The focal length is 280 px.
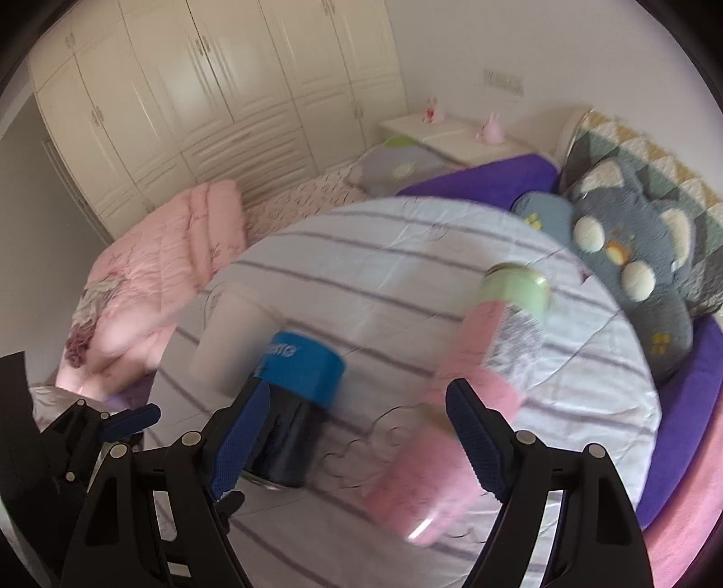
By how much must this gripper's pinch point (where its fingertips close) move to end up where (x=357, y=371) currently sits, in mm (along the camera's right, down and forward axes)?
(0, 16, 107)

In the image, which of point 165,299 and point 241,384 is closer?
point 241,384

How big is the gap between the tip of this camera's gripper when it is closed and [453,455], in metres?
0.066

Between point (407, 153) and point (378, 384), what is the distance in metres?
1.128

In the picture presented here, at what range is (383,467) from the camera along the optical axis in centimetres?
18.3

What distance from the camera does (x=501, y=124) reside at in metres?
0.977

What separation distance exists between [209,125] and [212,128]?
0.100 feet

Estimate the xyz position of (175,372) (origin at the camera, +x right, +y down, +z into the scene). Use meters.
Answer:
(-0.216, 0.074, 0.276)

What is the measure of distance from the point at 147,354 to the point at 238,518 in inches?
29.60

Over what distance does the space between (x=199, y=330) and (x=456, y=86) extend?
5.347ft

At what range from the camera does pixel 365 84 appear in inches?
55.63

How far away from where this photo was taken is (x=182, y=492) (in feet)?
0.158

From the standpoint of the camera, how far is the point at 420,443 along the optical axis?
0.467 ft

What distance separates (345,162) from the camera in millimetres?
1809

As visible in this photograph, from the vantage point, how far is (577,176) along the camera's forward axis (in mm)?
565

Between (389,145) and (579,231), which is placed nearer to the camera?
(579,231)

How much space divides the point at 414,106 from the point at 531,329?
77.98 inches

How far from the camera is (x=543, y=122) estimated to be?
750 mm

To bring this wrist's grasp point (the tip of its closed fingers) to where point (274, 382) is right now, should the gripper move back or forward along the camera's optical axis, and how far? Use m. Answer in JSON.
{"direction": "forward", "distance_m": 0.052}

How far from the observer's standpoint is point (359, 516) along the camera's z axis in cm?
16.2

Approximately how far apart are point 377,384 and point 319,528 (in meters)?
0.128

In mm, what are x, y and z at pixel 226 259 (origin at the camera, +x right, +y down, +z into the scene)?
(-417, -161, 820)

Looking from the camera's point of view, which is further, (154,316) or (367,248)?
(154,316)

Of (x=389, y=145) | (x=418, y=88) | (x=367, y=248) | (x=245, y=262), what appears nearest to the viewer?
(x=367, y=248)

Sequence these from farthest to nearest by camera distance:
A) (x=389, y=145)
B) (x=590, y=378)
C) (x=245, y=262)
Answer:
(x=389, y=145) > (x=245, y=262) > (x=590, y=378)

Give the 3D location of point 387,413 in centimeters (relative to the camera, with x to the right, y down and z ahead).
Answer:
(2.4, 8.1, 20.8)

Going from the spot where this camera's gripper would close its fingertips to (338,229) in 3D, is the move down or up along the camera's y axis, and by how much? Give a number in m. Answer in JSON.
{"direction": "up", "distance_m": 0.143}
